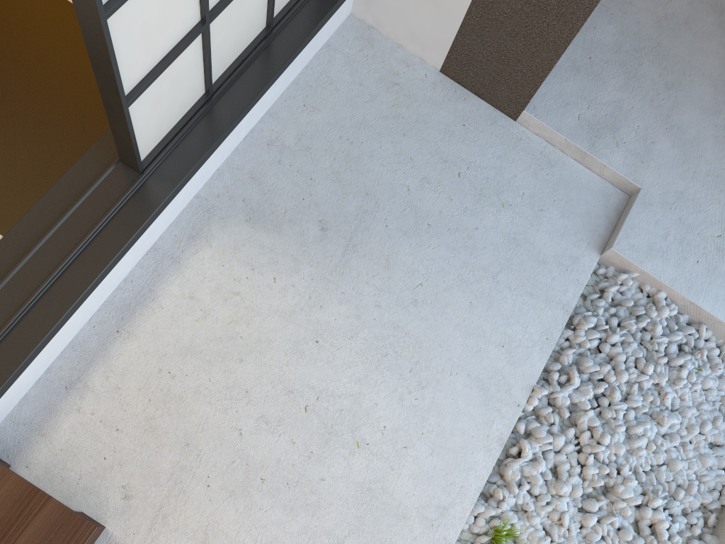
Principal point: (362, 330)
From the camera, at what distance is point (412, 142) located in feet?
6.65

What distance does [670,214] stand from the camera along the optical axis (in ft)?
6.79

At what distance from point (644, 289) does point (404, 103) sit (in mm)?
994

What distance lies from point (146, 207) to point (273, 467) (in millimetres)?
758

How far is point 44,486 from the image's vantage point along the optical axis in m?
1.52

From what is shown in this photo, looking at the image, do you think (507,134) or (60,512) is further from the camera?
(507,134)

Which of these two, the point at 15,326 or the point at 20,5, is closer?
the point at 15,326

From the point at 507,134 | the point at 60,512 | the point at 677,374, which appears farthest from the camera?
the point at 507,134

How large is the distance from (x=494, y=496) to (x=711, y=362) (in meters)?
0.88

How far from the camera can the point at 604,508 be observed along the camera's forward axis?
5.91ft

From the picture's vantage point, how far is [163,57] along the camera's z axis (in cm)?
144

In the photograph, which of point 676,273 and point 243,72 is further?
point 676,273

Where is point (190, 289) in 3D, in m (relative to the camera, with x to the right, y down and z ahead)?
(-0.48, -0.12, 1.74)

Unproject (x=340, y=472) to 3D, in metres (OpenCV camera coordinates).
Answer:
(-0.06, 0.38, 1.67)

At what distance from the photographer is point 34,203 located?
1.59 metres

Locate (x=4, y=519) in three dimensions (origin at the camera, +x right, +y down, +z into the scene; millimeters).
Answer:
(-798, 420, 1394)

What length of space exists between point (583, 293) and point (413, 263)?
1.95 ft

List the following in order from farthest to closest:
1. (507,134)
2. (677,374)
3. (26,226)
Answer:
(507,134), (677,374), (26,226)

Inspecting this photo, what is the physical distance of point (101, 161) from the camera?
165cm

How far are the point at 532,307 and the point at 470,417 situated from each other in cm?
41

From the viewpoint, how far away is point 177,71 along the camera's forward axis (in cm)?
154

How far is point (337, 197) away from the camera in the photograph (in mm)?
1912

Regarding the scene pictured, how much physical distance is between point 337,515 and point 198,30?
1249mm
